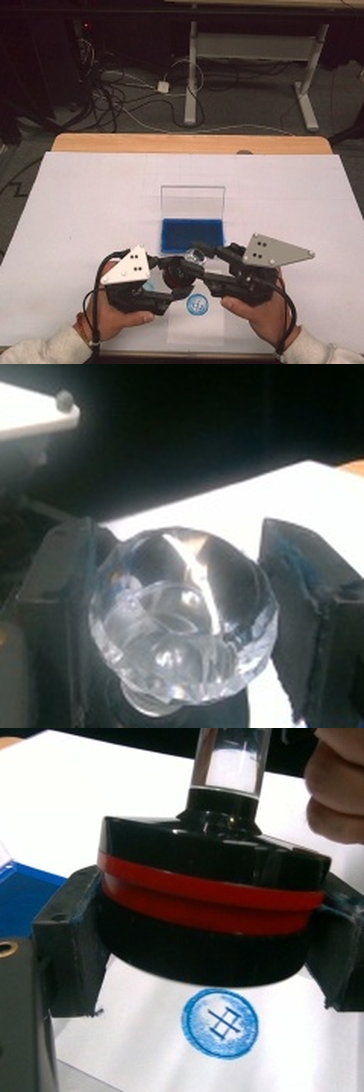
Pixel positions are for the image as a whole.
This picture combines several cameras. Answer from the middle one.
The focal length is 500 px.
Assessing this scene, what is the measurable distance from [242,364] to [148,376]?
0.26 meters

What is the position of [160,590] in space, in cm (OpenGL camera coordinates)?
(-0.4, -0.8, -8.4)

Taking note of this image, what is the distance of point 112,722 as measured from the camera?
0.12m

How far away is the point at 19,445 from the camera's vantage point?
142 mm

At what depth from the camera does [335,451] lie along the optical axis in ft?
4.68

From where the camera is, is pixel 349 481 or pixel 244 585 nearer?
pixel 244 585

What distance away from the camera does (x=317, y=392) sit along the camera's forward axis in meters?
1.31

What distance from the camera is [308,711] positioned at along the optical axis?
8.4cm

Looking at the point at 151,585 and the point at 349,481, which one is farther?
the point at 349,481

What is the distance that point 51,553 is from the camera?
0.09 metres

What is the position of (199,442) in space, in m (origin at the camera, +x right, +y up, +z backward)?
(0.036, 0.236, -1.138)

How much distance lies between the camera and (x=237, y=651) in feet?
0.27

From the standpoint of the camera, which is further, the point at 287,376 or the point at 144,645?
the point at 287,376

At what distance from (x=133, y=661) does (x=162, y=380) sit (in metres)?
1.02

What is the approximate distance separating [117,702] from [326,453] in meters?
1.40

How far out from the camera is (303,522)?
0.49m

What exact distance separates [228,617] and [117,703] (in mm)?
44
